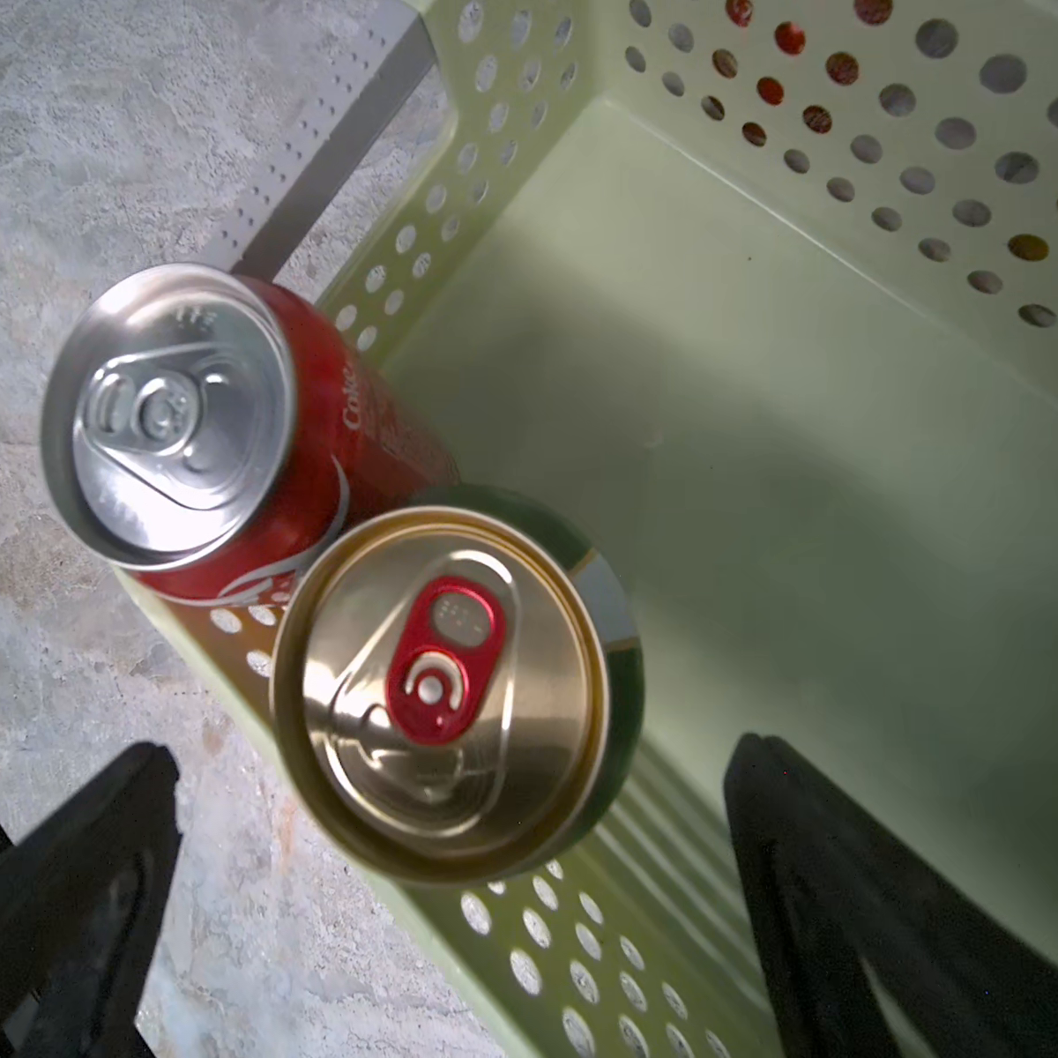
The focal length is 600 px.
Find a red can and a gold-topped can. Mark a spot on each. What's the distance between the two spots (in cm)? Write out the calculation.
Red can: at (228, 438), depth ≈ 10.5 cm
Gold-topped can: at (458, 655), depth ≈ 8.9 cm
Difference in the image plane ≈ 5.2 cm
Depth difference = 10.5 - 8.9 = 1.6 cm
Straight-line distance = sqrt(difference in the image plane^2 + depth difference^2) = sqrt(5.2^2 + 1.6^2) = 5.4 cm
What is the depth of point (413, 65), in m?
0.164
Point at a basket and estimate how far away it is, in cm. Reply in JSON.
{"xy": [839, 273], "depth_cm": 19.1}
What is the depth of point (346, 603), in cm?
9.6
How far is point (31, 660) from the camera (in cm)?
24.5
